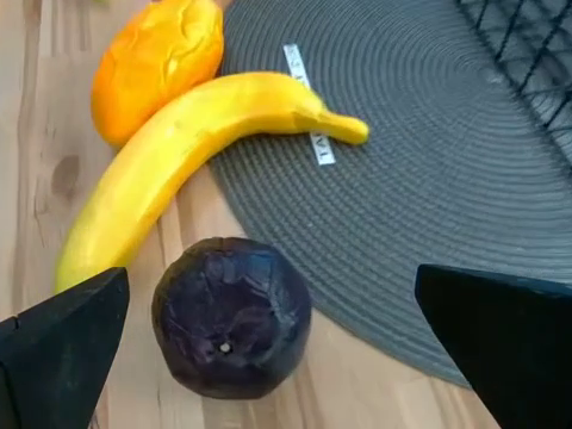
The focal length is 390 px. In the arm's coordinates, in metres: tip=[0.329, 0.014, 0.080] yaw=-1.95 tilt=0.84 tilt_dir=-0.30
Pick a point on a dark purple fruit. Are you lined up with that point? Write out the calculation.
Dark purple fruit: pixel (231, 316)
Spot straight below the gripper: (276, 311)
Gap right in the image ≈ -0.016 m
Gap up in the image ≈ -0.002 m
Image right, in the arm's axes = (cos(yaw), sin(yaw)) = (cos(-1.95), sin(-1.95)) = (-0.370, -0.929)
Image up, in the arm's axes = (-sin(yaw), cos(yaw)) = (0.929, -0.370)
Move = gap right × image right + gap up × image up = -0.016 × (-0.370, -0.929) + (-0.002) × (0.929, -0.370) = (0.004, 0.016) m
Target = tip + move = (0.329, 0.014) + (0.004, 0.016) = (0.333, 0.030) m
Length of the move = √(0.004² + 0.016²) = 0.016 m
Lined up (within 0.02 m)? 0.016 < 0.02, so yes
